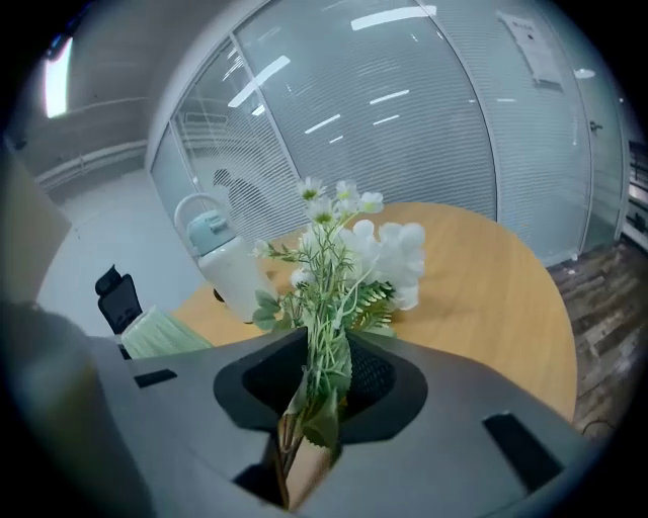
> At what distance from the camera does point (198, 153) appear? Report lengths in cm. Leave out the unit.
94.9
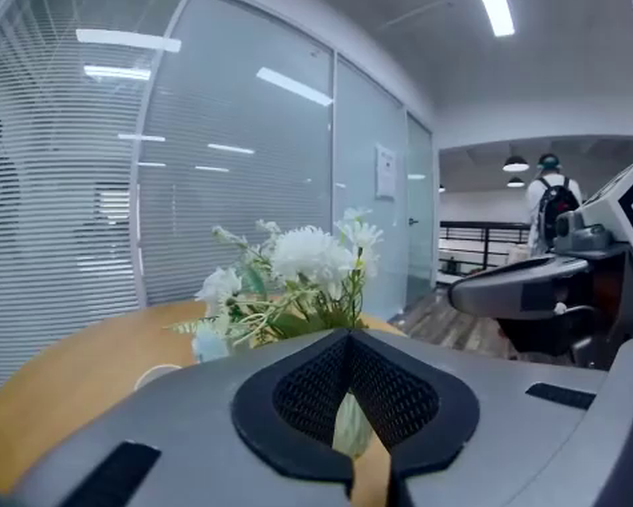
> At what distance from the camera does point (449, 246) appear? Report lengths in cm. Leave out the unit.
289.2
